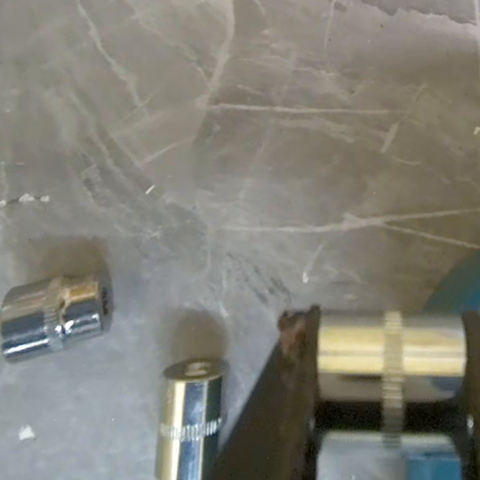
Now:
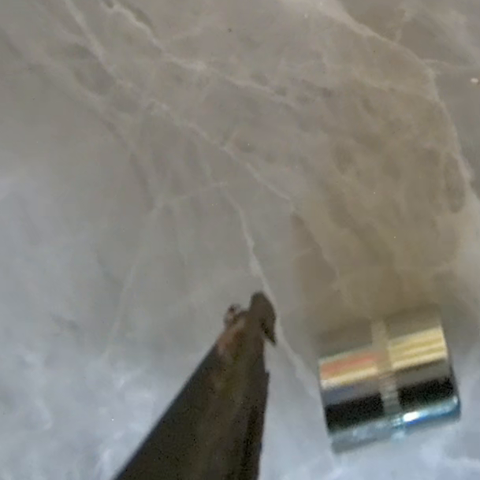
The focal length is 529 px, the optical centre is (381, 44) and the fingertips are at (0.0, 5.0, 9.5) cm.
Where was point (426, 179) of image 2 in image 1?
out of view
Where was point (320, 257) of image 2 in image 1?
[124, 1]
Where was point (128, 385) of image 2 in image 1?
[0, 87]
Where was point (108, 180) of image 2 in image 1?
out of view
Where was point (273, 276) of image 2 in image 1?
[94, 15]
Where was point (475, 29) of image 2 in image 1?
out of view
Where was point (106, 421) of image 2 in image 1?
out of view
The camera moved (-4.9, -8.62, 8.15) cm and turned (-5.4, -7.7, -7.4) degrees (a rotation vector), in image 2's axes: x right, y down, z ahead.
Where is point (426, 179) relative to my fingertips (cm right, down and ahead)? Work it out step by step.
Match in image 1: out of view, so can't triangulate
Estimated depth ≈ 11.8 cm
Right of the camera ≈ 1.0 cm
Down from the camera ≈ 2.8 cm
Offset = (right, down, depth) − fingertips = (1.0, 2.8, 11.8) − (0.0, 5.0, 9.5) = (1.0, -2.2, 2.3) cm
Would closing now pinch that exact spot? no
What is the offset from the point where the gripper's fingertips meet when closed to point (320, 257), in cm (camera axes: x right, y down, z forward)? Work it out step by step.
Match in image 1: (124, 1)
Lens distortion: small
Corrected for the turn = (124, 1) rotated by (5.4, 7.7, 7.4) degrees = (214, -73)
Parallax in y = -73 − 257 = -330 px
Pixels from centre = -73 − 44 = -117 px
Depth = (focal length × move down − pixels from centre × move ahead) ÷ parallax = (529 × (-8.62) − (-117) × 8.15) ÷ (-330) = (-4559.98 − (-953.55)) ÷ (-330) = -3606.43 ÷ (-330) = 10.9 cm
Right of the camera ≈ -1.3 cm
Down from the camera ≈ 4.1 cm
Offset = (right, down, depth) − fingertips = (-1.3, 4.1, 10.9) − (0.0, 5.0, 9.5) = (-1.3, -0.9, 1.4) cm
Would closing now pinch that exact spot? no
